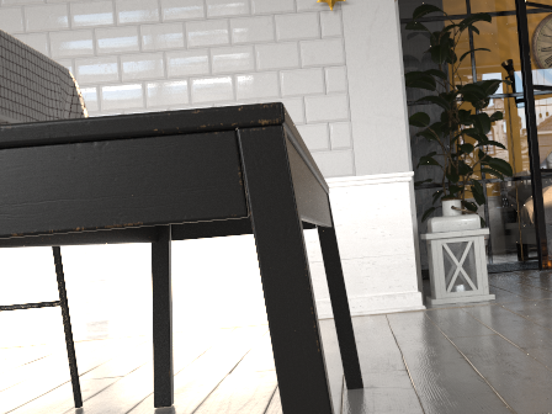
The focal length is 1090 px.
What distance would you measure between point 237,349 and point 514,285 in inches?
100

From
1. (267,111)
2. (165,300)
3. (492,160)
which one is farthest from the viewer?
(492,160)

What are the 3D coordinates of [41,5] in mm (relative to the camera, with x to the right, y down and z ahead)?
(-984, -854, 4774)

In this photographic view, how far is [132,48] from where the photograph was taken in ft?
15.6

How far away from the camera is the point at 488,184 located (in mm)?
7399

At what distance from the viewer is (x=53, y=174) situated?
2.96ft

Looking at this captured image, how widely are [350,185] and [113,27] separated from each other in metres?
1.21

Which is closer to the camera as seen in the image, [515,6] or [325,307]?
[325,307]

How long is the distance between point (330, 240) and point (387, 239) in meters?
2.30

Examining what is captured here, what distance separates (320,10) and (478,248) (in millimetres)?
1263

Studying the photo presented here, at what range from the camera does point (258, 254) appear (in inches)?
34.4

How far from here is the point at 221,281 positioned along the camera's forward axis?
4.71m

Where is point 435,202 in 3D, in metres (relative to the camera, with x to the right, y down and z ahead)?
(1.10, -0.03, 7.42)

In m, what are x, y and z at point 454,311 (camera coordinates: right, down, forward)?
(0.73, 0.43, 4.41)

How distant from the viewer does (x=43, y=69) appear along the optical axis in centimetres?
237

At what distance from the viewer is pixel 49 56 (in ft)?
15.7

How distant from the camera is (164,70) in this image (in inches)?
186

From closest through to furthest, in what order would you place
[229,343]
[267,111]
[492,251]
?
1. [267,111]
2. [229,343]
3. [492,251]

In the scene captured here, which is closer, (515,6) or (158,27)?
(158,27)

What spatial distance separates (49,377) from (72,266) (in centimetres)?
146

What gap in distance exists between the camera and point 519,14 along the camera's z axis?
6.95 m

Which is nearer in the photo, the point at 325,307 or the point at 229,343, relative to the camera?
the point at 229,343

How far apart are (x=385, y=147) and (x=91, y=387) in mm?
2058
